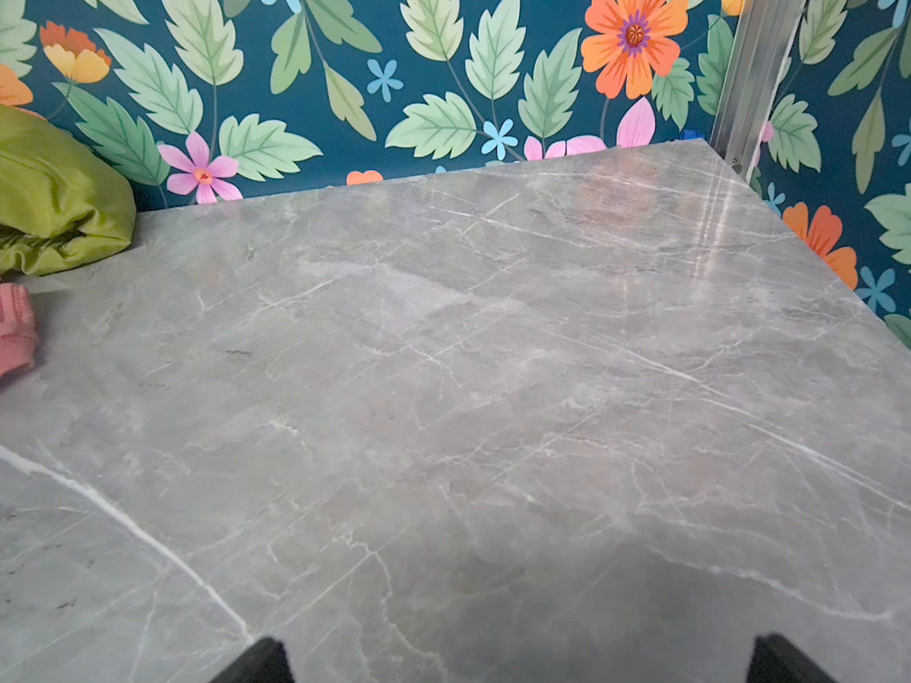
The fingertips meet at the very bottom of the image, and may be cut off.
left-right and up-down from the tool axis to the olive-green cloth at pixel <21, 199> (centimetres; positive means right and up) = [-31, 6]
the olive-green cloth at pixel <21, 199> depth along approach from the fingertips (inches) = 10
